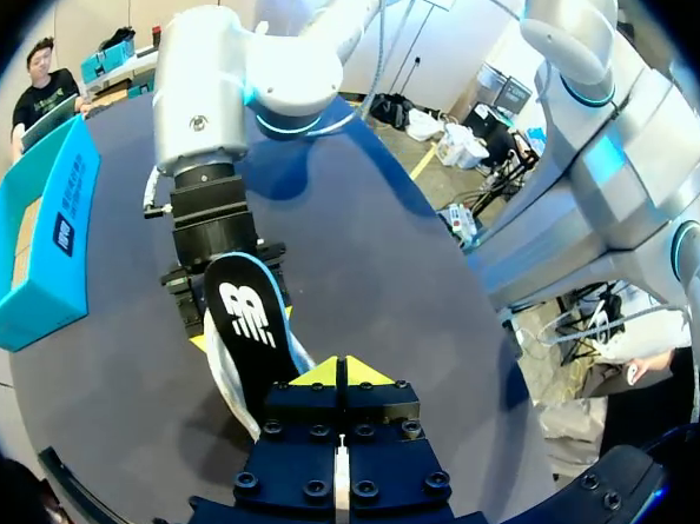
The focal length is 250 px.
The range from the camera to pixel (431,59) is 163.8 cm.
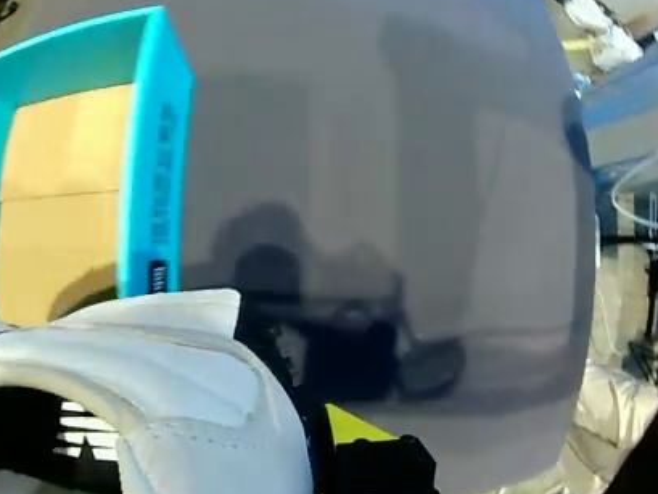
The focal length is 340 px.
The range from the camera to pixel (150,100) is 23.6 cm.
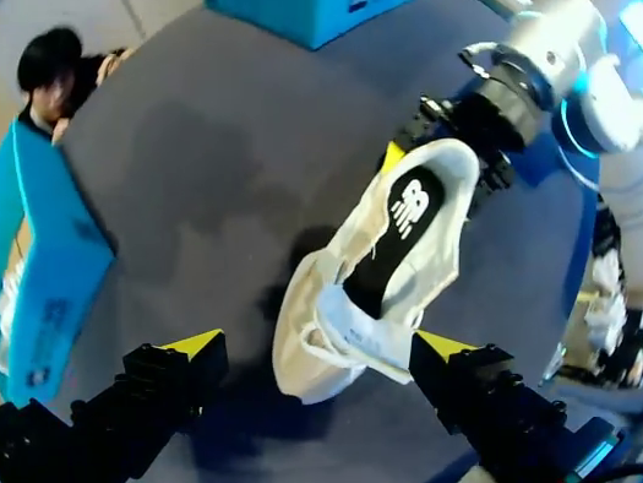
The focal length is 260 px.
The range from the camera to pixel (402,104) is 31.8 cm.
